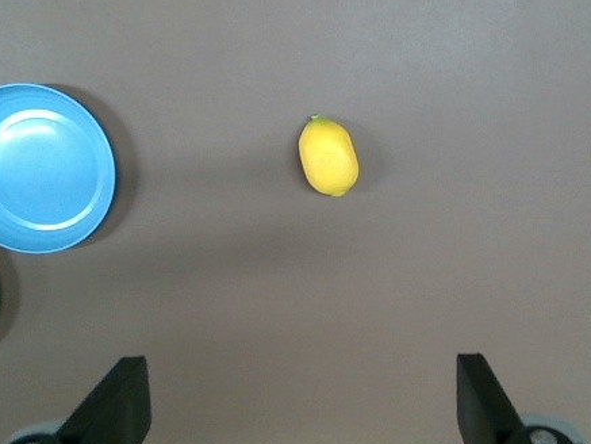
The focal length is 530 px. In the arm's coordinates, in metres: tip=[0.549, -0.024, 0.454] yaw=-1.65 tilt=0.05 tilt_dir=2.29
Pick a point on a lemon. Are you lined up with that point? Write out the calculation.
Lemon: pixel (327, 156)
Going straight down, the gripper lands at: (337, 171)
Gap right in the image ≈ -0.010 m
Gap up in the image ≈ 0.016 m
Image right, in the arm's axes = (cos(yaw), sin(yaw)) = (cos(-1.65), sin(-1.65)) = (-0.079, -0.997)
Image up, in the arm's axes = (-sin(yaw), cos(yaw)) = (0.997, -0.079)
Move = gap right × image right + gap up × image up = -0.010 × (-0.079, -0.997) + 0.016 × (0.997, -0.079) = (0.017, 0.009) m
Target = tip + move = (0.549, -0.024) + (0.017, 0.009) = (0.566, -0.015) m
Distance to move = √(0.017² + 0.009²) = 0.019 m
Lined up (within 0.02 m)? 0.019 < 0.02, so yes
